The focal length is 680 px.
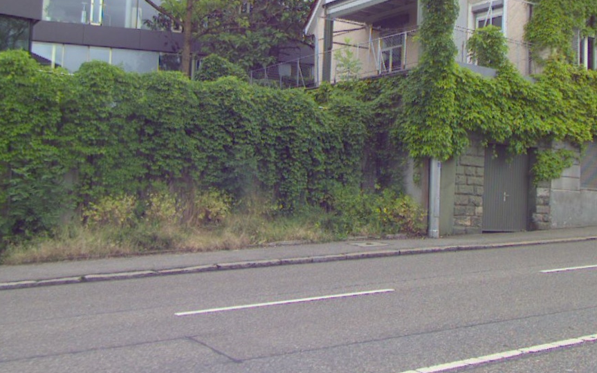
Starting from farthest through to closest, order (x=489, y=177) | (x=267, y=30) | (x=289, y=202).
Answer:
(x=267, y=30)
(x=489, y=177)
(x=289, y=202)

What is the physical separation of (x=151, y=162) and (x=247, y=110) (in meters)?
2.40

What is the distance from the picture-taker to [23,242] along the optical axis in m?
10.6

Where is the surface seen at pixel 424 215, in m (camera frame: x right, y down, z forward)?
(2.72, 0.61, 15.25)

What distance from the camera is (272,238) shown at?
13218 millimetres

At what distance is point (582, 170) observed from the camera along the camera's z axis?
63.9 ft

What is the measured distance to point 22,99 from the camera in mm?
11465

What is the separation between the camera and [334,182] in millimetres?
15451

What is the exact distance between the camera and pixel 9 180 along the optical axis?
1130cm

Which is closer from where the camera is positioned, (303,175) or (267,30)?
(303,175)

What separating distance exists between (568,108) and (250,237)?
33.2 feet

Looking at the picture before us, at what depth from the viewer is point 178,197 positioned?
13.6 meters

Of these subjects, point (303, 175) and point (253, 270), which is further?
point (303, 175)

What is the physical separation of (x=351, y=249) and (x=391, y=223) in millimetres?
3026

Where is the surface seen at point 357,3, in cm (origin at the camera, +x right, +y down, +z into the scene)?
(201, -604, 2327)

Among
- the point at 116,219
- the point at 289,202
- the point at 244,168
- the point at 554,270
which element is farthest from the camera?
the point at 289,202

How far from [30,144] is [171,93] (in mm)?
2812

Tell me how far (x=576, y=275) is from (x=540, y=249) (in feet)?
11.3

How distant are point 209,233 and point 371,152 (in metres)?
5.30

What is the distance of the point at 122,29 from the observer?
3555cm

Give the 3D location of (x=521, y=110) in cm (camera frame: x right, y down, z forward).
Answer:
(541, -179, 1708)

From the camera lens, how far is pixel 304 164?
49.6ft

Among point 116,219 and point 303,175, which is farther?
point 303,175
